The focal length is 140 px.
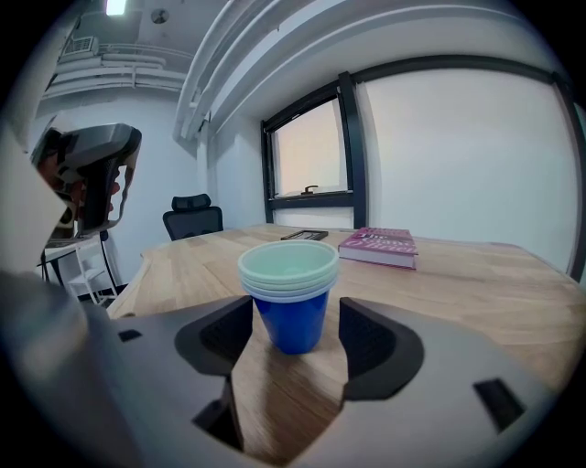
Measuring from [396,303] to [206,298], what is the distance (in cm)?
26.4

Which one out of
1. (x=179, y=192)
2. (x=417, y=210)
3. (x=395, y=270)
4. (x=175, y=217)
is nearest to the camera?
(x=395, y=270)

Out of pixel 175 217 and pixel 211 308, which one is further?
pixel 175 217

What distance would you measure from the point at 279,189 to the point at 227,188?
603mm

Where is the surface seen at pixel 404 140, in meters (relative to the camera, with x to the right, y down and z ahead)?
(0.638, -0.513, 0.585)

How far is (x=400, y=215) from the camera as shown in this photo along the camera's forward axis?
697 mm

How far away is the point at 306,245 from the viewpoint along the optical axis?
0.121 metres

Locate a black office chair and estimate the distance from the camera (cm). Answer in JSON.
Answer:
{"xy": [193, 216], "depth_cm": 105.5}

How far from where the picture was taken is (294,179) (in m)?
1.193

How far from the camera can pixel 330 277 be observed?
79 millimetres

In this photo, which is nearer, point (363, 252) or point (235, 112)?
point (363, 252)

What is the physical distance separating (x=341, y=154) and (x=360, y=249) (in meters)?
0.851

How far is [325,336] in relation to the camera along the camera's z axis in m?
0.112

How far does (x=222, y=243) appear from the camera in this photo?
0.507 metres

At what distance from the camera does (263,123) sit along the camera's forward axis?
121.6cm

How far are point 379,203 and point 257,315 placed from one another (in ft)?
2.925

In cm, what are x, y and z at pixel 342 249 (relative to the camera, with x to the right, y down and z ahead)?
(10.7, 4.6, 28.9)

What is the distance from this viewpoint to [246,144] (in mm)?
1163
